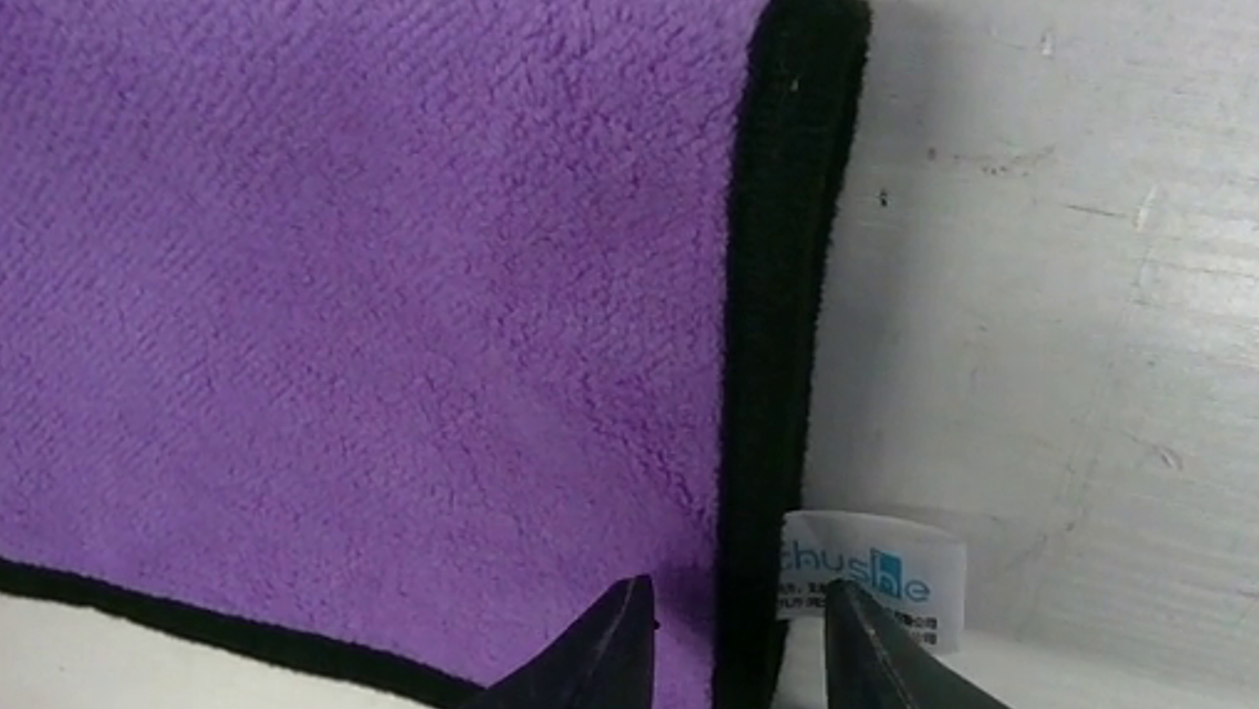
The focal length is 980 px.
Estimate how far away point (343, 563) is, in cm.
17.8
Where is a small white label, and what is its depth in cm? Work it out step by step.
Location: (888, 566)
Opposite edges: (778, 554), (964, 597)
Size in pixels = √((964 - 778)² + (597 - 554)²) = 191 px
Actual size ≈ 2.9 cm
Distance = focal length · actual size / size in pixels = 980 · 2.9 / 191 = 14.9 cm
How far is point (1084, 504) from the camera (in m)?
0.143
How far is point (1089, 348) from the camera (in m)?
0.131
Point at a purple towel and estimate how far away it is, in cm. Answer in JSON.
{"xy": [306, 249], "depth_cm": 14.2}
